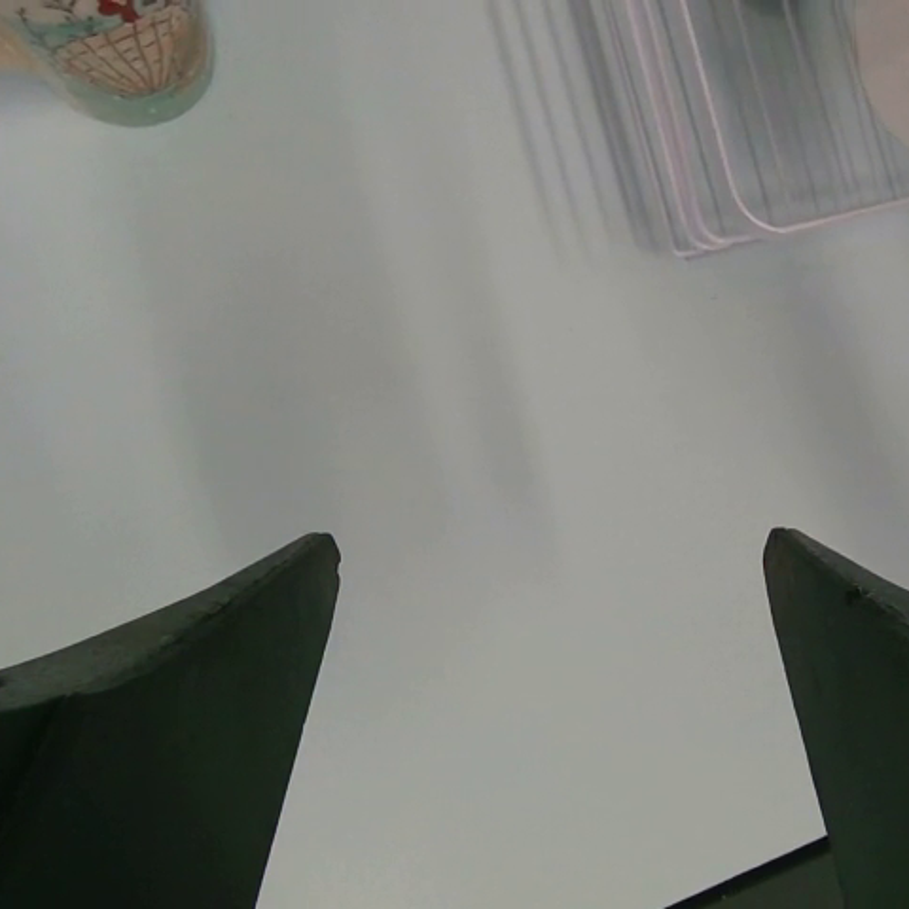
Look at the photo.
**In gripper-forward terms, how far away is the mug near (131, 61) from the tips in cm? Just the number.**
21.5

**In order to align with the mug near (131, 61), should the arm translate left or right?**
left

